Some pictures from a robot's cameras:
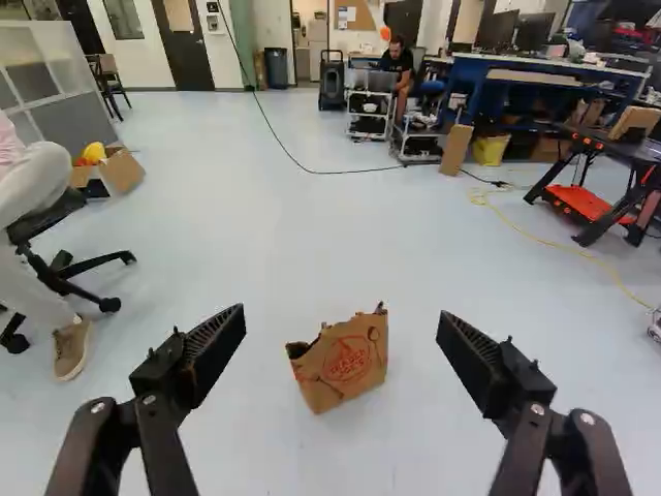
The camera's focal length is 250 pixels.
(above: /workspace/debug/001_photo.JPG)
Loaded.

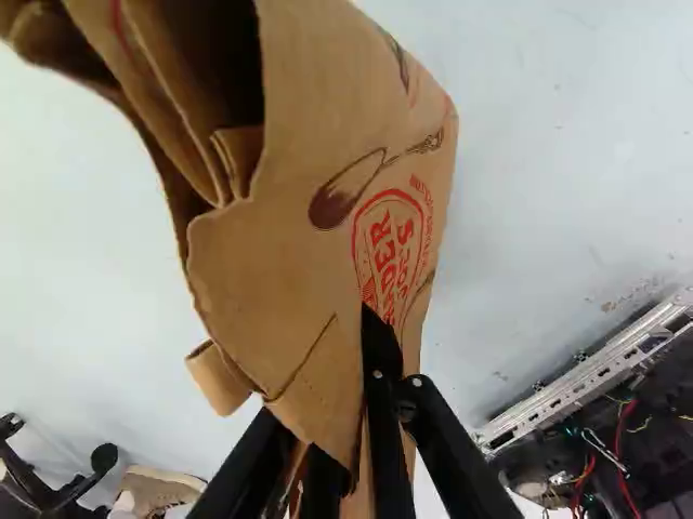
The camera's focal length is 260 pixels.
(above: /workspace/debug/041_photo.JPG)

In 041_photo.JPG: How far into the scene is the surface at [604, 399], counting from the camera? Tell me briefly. 1.5 ft.
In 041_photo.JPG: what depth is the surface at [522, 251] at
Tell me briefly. That's 1.4 ft.
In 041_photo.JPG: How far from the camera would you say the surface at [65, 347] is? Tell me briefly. Somewhere near 2.1 ft.
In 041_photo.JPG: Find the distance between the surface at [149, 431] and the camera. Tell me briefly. I'd estimate 2.5 ft.
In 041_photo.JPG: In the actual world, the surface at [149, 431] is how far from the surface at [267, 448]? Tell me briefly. Approximately 3.2 ft.
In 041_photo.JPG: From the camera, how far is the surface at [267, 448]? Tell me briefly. Depth: 0.3 ft.
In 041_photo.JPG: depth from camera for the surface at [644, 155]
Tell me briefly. 1.2 ft or so.
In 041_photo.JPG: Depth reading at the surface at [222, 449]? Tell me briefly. 2.5 ft, roughly.
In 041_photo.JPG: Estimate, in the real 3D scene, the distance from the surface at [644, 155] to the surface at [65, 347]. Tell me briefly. Best guess: 4.1 ft.
